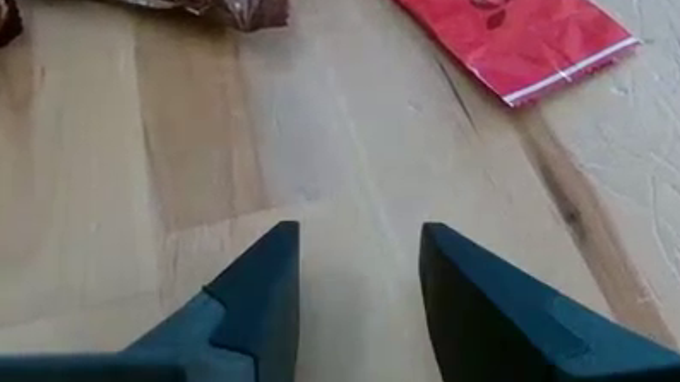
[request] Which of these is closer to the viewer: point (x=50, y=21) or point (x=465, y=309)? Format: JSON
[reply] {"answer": "point (x=465, y=309)"}
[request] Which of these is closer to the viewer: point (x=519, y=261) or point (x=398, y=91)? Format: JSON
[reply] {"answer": "point (x=519, y=261)"}
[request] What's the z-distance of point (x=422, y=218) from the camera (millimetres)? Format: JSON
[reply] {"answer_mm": 126}
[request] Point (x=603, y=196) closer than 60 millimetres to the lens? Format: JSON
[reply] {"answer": false}
